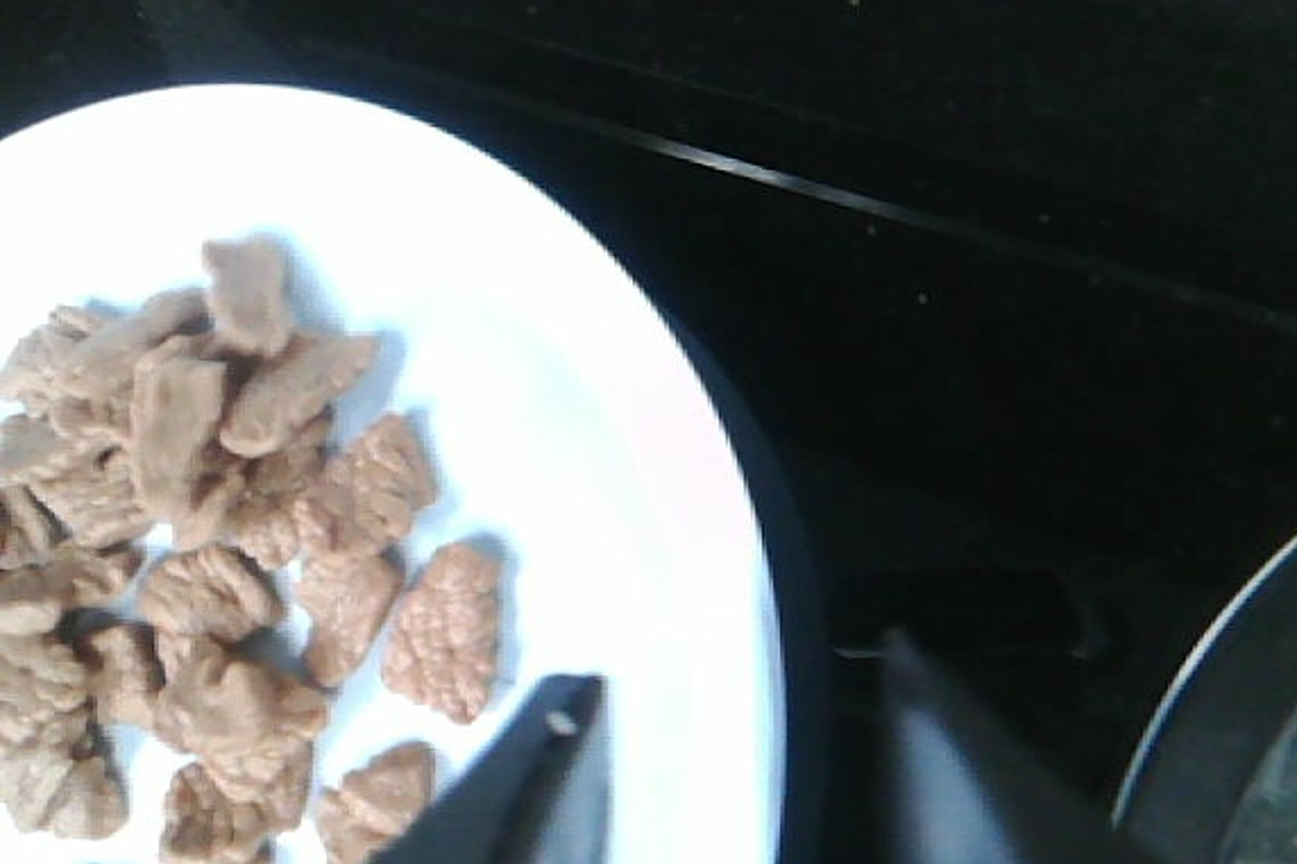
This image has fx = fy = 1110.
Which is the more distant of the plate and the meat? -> the meat
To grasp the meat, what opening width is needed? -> approximately 1.3 cm
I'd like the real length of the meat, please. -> approximately 2.3 cm
